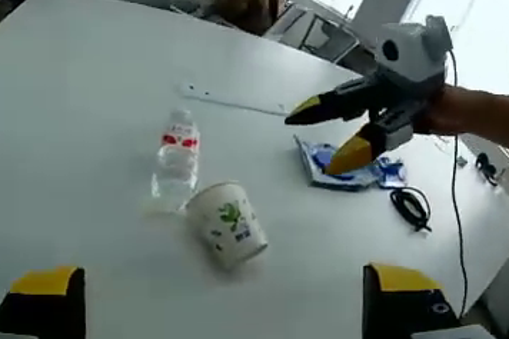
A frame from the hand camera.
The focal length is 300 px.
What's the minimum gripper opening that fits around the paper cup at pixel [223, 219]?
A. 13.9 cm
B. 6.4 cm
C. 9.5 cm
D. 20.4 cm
B

